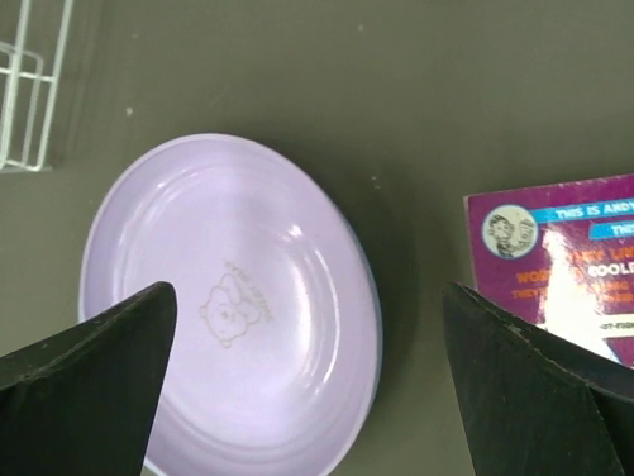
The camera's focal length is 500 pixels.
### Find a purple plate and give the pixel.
(233,310)

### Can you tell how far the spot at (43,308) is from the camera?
36.9 cm.

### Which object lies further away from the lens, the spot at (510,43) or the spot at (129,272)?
The spot at (129,272).

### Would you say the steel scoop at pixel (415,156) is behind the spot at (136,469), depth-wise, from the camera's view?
I don't see any steel scoop in this image.

